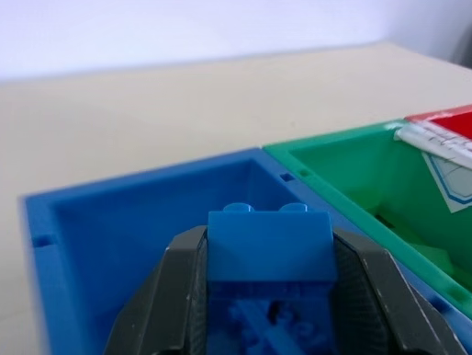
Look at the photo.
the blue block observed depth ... 9.0 cm
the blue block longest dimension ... 3.1 cm
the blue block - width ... 1.9 cm
